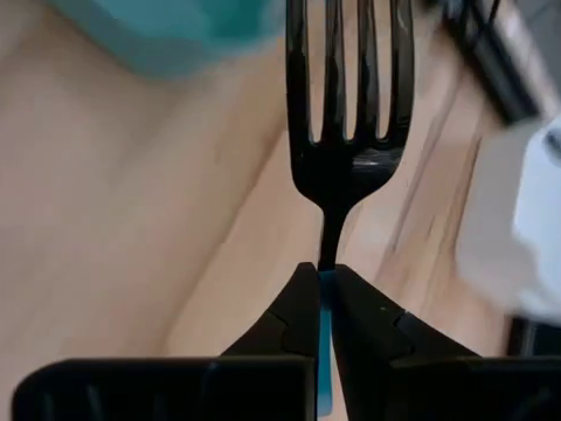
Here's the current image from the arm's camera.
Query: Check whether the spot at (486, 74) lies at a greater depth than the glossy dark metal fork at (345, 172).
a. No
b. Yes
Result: b.
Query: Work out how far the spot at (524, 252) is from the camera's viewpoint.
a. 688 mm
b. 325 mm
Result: b.
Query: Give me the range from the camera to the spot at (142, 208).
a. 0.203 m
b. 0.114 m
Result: a.
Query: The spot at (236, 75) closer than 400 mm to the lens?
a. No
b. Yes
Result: b.
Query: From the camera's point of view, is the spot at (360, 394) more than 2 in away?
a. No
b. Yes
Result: b.
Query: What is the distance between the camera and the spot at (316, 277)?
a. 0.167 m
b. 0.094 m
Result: b.
